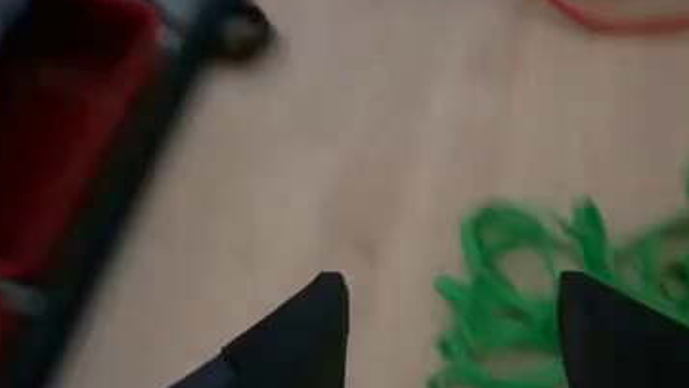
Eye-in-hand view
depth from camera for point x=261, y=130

Approximately 35.5 cm.

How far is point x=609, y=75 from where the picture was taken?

Approximately 26.1 cm.

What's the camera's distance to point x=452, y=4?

Its depth is about 33.2 cm.

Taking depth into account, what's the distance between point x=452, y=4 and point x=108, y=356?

roughly 25.6 cm

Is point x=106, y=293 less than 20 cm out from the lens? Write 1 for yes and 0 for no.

0

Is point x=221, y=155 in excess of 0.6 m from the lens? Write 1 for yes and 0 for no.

0

